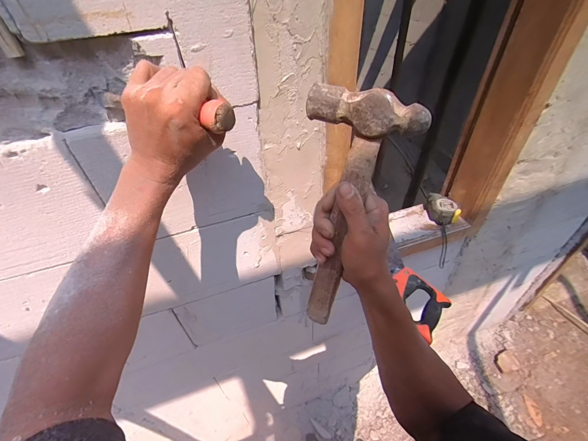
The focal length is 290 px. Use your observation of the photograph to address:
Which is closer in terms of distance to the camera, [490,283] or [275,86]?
[275,86]

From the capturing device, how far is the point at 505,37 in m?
0.595

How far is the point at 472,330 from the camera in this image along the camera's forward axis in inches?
58.42

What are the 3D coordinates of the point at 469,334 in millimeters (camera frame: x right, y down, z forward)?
(892, 581, 1476)

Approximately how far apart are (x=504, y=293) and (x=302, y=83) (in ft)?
4.446

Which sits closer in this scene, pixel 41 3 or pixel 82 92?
pixel 41 3

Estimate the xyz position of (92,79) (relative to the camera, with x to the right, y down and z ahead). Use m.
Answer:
(-0.237, -0.166, 0.338)

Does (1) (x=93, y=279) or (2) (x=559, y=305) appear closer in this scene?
(1) (x=93, y=279)

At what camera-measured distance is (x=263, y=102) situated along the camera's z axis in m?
0.414

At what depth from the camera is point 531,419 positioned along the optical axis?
1.231 meters

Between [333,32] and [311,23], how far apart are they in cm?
3.0

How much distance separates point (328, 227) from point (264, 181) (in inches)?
8.19

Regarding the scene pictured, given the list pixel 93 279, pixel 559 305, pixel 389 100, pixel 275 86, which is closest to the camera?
pixel 389 100

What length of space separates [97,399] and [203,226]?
292 mm

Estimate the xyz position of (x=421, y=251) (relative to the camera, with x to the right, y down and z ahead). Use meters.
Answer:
(0.380, 0.091, 0.866)

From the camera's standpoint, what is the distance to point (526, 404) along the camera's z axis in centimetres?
126.9

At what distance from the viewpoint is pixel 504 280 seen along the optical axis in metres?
1.157

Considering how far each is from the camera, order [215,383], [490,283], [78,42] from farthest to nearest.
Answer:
1. [490,283]
2. [215,383]
3. [78,42]

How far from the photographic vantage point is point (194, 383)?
868 mm

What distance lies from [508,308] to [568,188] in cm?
82.4

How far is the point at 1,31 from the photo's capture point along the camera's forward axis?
0.280 meters

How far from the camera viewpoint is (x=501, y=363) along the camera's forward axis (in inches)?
54.99

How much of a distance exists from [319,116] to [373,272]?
16.8 centimetres
